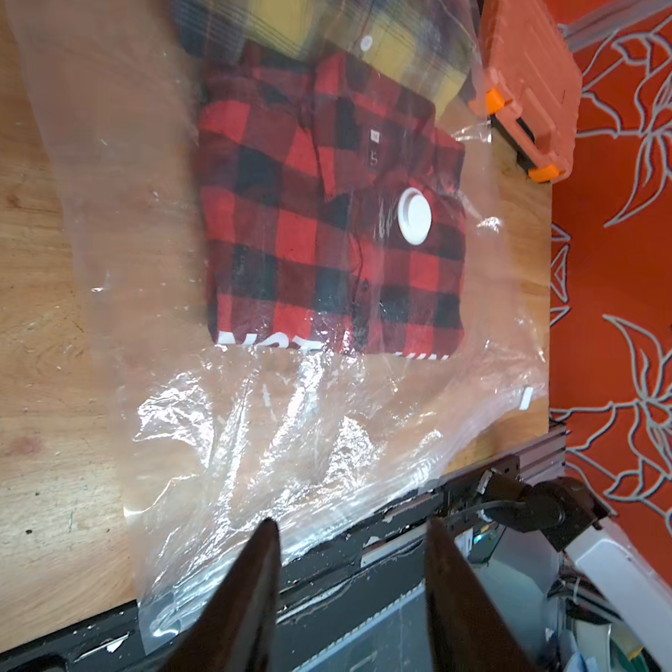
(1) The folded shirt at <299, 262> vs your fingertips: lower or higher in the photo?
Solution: higher
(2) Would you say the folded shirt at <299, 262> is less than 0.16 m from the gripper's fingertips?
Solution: no
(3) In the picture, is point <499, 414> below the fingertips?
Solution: no
